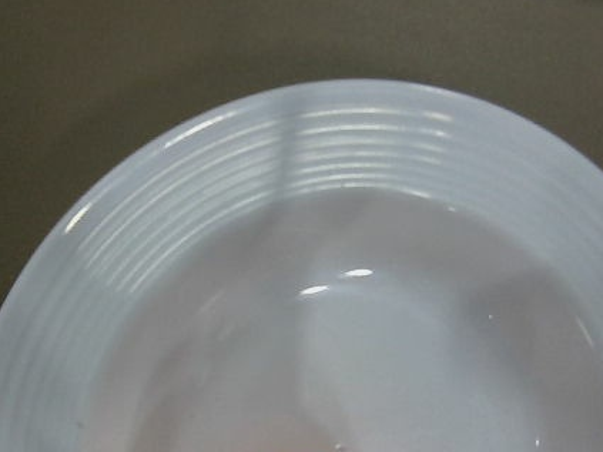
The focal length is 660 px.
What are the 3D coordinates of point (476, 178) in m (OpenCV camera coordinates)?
(0.050, -0.013, 0.196)

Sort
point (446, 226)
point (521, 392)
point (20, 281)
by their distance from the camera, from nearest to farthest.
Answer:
point (20, 281) < point (446, 226) < point (521, 392)

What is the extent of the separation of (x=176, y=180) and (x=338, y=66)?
7.7 cm

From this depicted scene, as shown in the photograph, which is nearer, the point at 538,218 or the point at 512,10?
the point at 538,218

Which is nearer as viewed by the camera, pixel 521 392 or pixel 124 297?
pixel 124 297

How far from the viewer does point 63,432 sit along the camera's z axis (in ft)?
0.56

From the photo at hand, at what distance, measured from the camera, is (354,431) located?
21.1 centimetres

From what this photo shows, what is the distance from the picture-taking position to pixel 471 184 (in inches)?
7.72

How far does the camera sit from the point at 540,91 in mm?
238

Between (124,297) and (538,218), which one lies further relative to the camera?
(538,218)

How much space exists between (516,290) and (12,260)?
0.16m

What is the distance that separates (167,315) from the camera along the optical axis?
182mm

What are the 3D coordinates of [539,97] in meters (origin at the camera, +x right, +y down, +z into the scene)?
(0.082, -0.044, 0.238)

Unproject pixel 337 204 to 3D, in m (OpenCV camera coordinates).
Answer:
(0.010, -0.006, 0.192)

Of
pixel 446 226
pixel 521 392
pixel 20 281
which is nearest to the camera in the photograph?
pixel 20 281

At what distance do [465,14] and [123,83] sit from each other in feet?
0.39

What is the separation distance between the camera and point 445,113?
0.19 meters

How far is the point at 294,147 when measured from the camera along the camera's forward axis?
184mm

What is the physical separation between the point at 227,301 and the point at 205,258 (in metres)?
0.02

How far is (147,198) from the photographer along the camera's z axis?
17.6 centimetres

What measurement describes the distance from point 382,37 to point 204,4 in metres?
0.06

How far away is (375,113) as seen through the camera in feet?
0.61

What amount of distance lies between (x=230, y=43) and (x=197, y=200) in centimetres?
6.5
